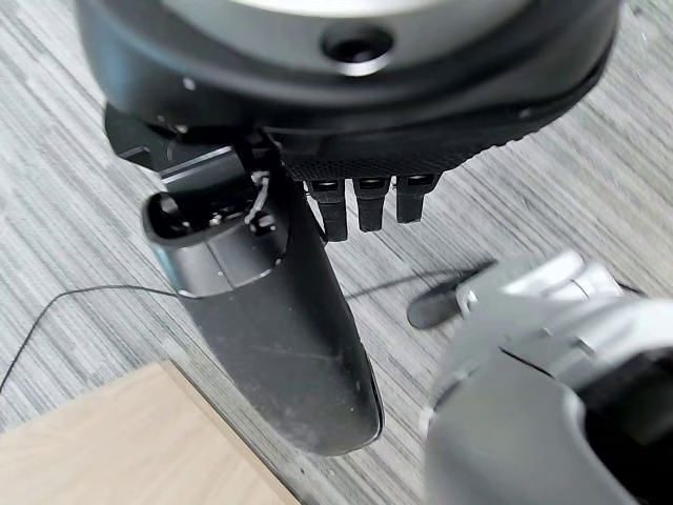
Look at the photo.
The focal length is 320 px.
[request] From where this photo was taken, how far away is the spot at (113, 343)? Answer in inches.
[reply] 26.6 in
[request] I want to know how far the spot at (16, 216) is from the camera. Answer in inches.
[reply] 27.5 in
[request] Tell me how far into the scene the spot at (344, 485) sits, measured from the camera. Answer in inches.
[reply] 24.1 in
